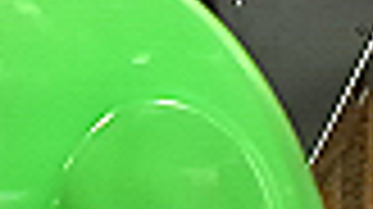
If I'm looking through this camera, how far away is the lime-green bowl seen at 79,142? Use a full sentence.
Relative to the camera, the lime-green bowl seen at 79,142 sits at a depth of 19.8 centimetres.
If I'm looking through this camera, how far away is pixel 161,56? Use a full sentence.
Relative to the camera, pixel 161,56 sits at a depth of 16.1 centimetres.
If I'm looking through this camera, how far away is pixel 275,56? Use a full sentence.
Relative to the camera, pixel 275,56 sits at a depth of 43.8 centimetres.
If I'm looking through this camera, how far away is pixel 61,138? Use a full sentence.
Relative to the camera, pixel 61,138 sits at a depth of 19.7 centimetres.
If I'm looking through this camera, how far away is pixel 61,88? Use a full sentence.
Relative to the camera, pixel 61,88 sits at a depth of 18.6 centimetres.
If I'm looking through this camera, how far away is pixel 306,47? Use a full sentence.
Relative to the camera, pixel 306,47 sits at a depth of 41.8 centimetres.
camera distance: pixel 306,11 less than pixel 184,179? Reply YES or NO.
NO
